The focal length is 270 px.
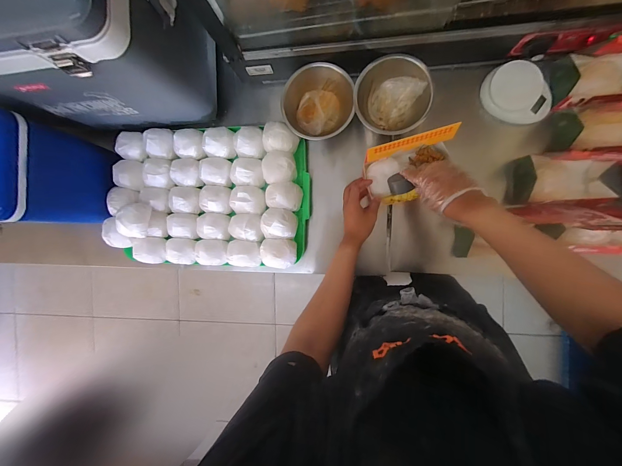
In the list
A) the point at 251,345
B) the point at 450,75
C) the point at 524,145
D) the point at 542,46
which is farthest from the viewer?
the point at 251,345

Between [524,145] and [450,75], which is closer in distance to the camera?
[524,145]

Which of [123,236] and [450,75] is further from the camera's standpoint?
[450,75]

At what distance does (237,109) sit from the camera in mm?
748

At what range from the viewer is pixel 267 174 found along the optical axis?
26.14 inches

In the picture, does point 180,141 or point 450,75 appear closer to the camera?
point 180,141

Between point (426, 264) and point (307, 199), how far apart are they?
45.6cm

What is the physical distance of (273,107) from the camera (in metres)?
0.783

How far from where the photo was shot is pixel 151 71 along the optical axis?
0.529 metres

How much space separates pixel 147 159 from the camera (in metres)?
0.717

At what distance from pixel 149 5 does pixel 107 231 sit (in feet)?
1.763

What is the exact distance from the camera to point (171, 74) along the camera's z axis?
57.4cm

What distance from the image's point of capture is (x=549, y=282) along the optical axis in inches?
14.22

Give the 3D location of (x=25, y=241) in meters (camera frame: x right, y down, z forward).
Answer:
(-0.735, 0.022, 0.686)

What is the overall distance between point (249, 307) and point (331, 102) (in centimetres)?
128.8

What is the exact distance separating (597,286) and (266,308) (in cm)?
149.5

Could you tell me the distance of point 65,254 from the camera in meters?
0.848

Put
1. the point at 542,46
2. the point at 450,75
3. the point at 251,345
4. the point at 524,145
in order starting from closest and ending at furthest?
the point at 542,46
the point at 524,145
the point at 450,75
the point at 251,345

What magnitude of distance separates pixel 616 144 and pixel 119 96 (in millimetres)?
1067

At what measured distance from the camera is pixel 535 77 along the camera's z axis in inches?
23.36

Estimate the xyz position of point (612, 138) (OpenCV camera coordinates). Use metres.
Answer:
(0.644, -0.201, 0.568)

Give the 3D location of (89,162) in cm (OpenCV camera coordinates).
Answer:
(-69.4, -22.0, 83.5)

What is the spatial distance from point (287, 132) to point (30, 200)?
585mm
